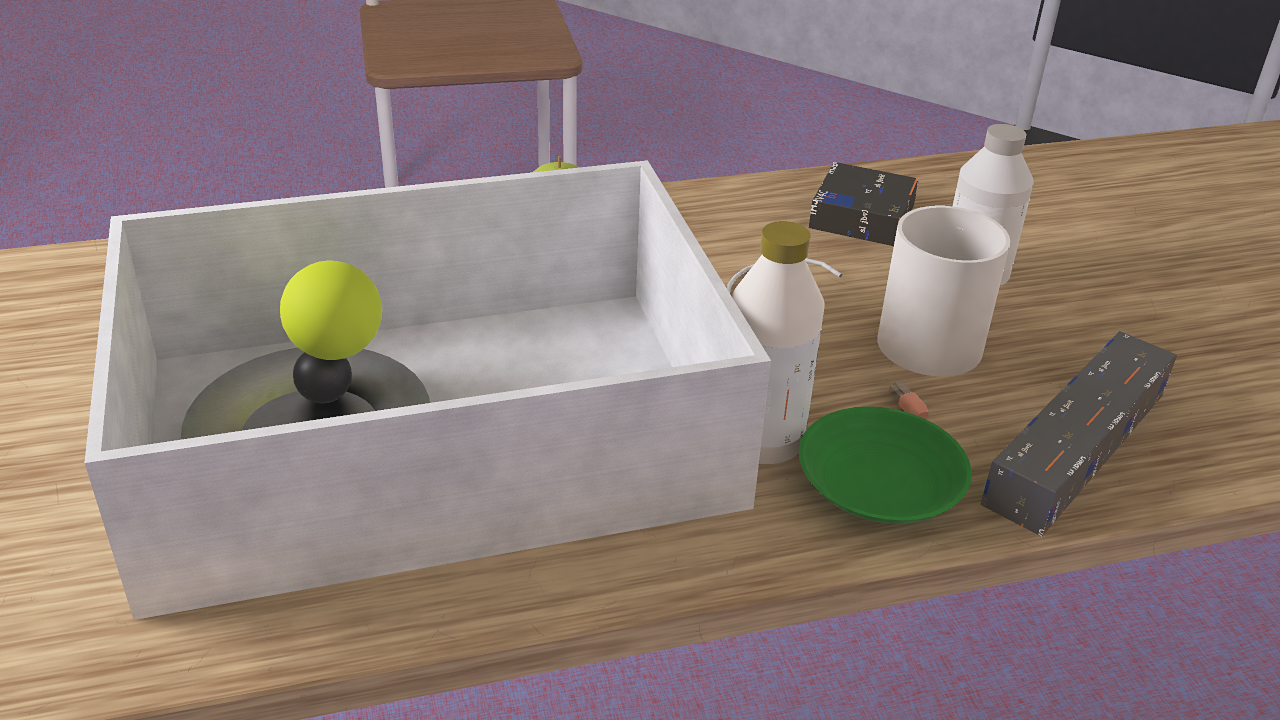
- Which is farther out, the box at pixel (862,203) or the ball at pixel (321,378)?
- The box
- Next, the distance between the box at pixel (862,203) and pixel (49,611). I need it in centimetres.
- 70.4 cm
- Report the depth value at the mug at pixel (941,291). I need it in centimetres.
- 87.9 cm
